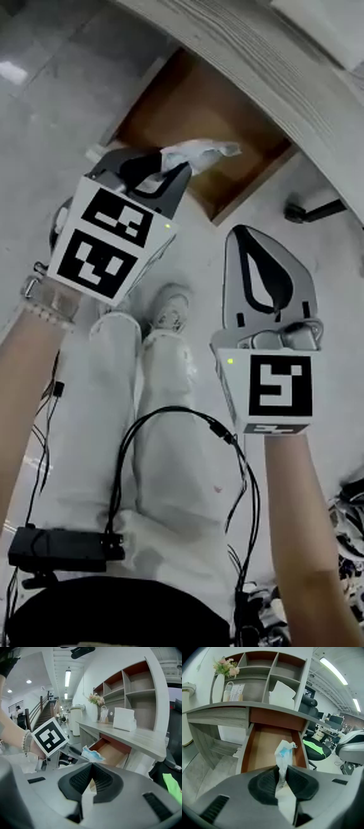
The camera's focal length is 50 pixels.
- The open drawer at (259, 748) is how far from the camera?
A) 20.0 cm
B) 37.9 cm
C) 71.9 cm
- A)
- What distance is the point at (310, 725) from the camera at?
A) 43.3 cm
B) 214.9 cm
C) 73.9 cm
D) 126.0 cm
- C)
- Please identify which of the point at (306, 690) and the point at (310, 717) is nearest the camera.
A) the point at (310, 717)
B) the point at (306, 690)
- A)
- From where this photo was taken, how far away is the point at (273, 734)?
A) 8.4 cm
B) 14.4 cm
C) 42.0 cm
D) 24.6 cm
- D)
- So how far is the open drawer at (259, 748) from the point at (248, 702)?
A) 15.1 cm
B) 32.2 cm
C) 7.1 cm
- A)
